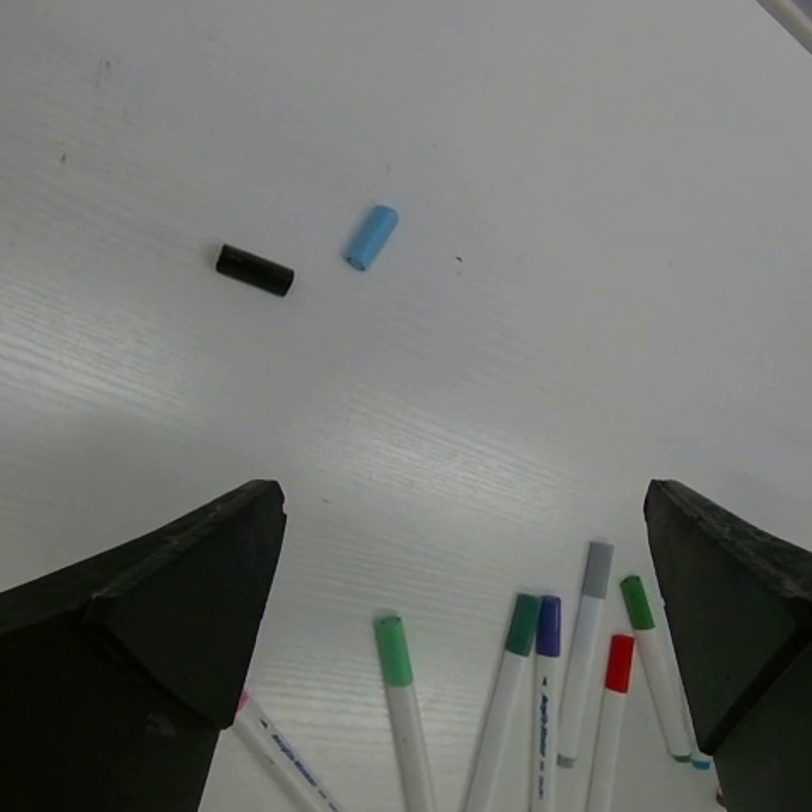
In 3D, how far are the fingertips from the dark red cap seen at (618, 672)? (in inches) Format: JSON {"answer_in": 10.7}
